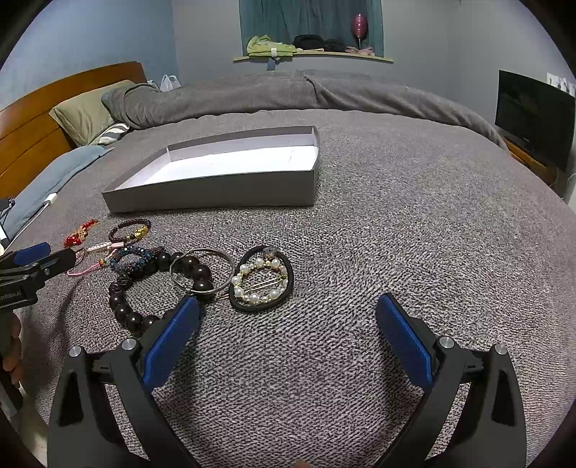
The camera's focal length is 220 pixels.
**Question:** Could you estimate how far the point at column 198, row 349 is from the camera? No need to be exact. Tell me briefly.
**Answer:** Its depth is about 11 centimetres.

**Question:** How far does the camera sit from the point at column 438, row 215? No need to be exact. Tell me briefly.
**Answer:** Around 18 centimetres.

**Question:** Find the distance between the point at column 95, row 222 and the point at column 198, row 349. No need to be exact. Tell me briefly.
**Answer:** roughly 29 centimetres

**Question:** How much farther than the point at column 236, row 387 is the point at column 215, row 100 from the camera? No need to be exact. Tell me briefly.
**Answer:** I'd say 62 centimetres.

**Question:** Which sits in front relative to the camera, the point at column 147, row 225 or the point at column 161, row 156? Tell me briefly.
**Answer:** The point at column 147, row 225 is nearer.

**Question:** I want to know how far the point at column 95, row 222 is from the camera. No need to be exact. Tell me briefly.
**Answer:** Close to 24 centimetres.

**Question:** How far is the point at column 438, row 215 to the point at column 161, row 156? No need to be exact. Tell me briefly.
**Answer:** Around 45 centimetres, point to point.

